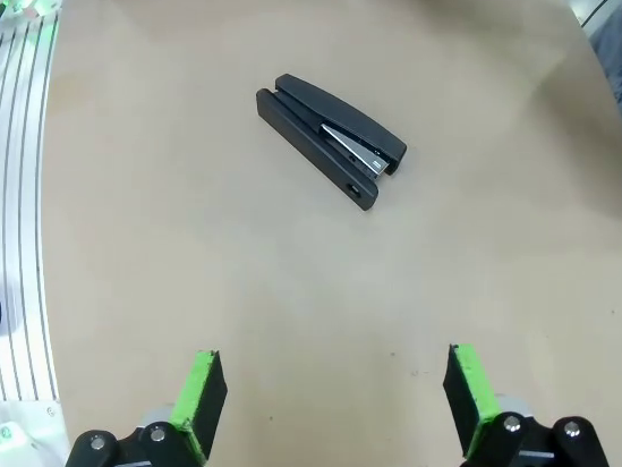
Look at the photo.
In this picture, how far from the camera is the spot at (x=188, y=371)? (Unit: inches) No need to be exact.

11 in.

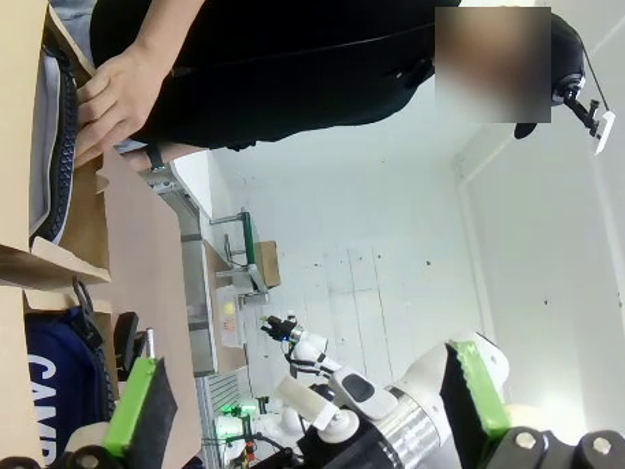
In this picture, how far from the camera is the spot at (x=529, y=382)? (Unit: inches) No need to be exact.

118 in.

